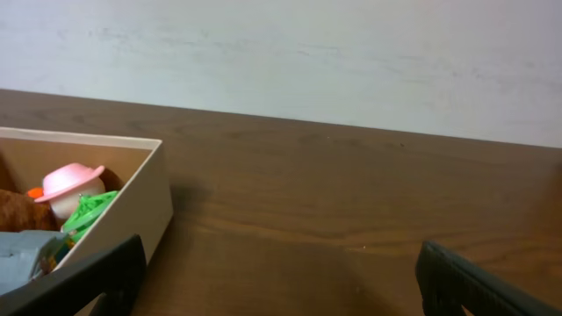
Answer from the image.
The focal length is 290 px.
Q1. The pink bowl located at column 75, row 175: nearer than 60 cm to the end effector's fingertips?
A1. yes

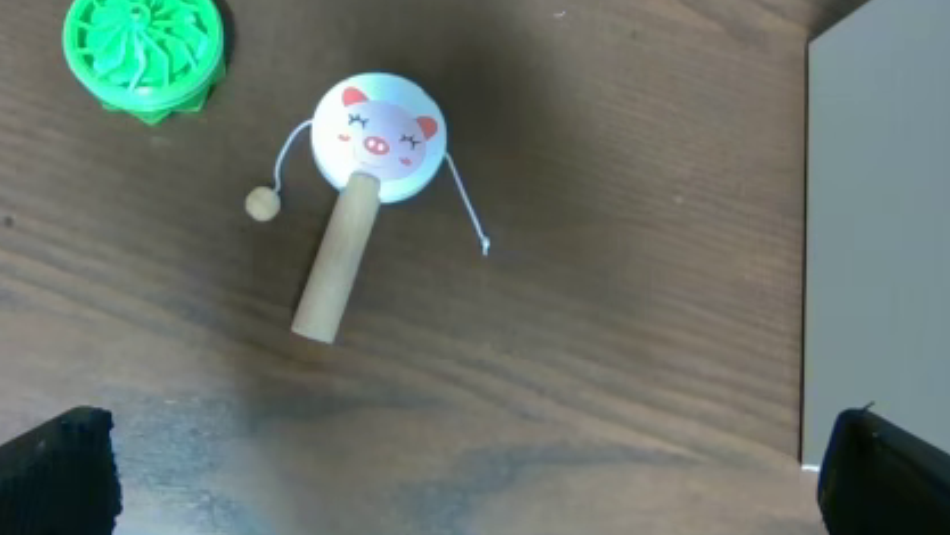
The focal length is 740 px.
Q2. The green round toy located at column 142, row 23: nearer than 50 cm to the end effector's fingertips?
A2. yes

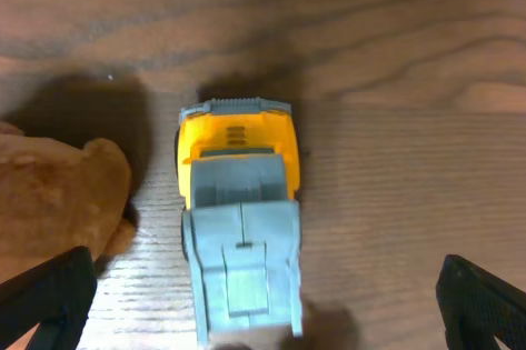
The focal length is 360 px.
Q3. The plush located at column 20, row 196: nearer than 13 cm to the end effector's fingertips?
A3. yes

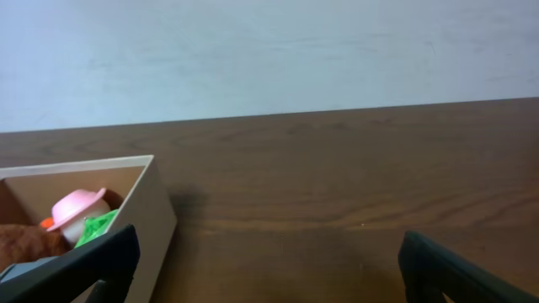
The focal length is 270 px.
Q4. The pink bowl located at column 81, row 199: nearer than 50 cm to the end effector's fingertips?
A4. yes

